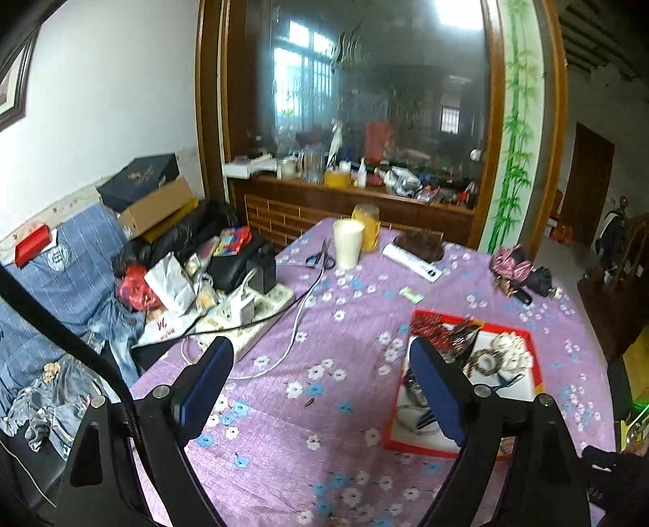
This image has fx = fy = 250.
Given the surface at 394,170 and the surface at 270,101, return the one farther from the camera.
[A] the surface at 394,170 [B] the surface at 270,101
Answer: [B]
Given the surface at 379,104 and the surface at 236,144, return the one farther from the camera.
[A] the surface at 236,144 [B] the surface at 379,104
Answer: [A]
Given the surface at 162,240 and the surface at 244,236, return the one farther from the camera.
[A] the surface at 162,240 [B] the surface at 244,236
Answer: [B]
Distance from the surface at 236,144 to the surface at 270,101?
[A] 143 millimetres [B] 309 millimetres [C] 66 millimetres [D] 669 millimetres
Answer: [B]
